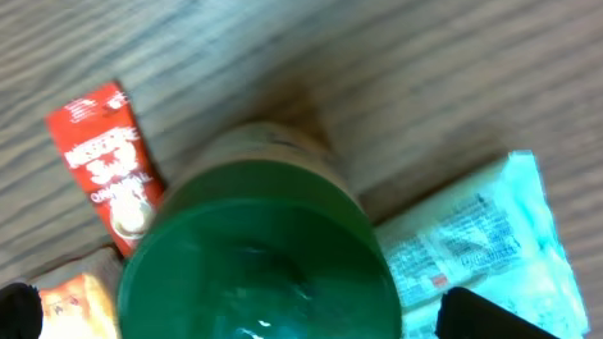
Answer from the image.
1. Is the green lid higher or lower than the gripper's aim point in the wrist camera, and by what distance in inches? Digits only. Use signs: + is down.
-0.3
